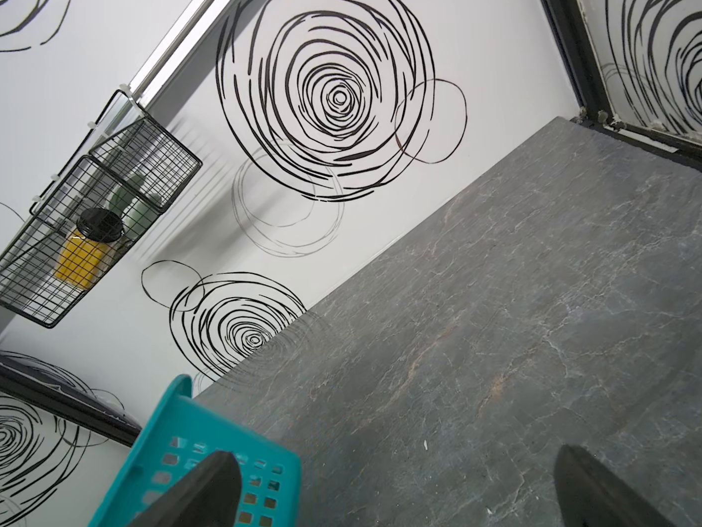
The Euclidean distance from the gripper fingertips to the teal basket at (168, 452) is 231 mm.
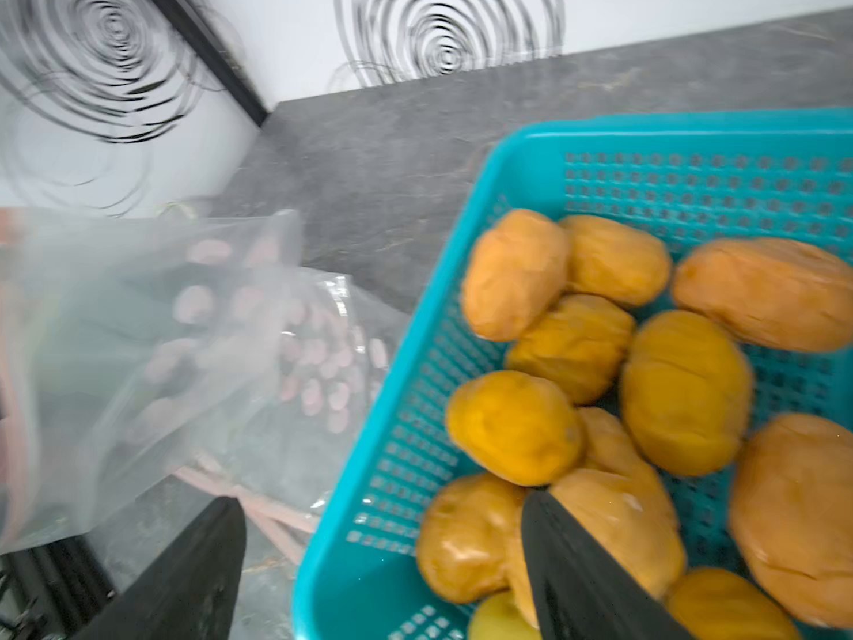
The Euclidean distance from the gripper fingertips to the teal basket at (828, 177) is 284 mm.
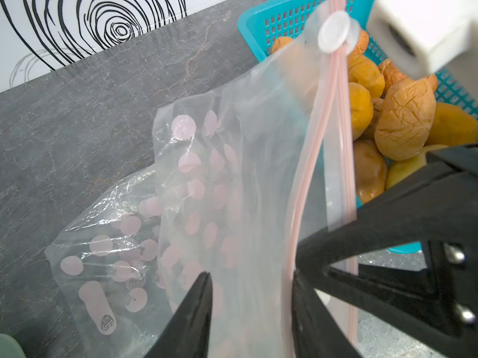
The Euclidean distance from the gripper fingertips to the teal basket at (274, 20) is 361 mm.
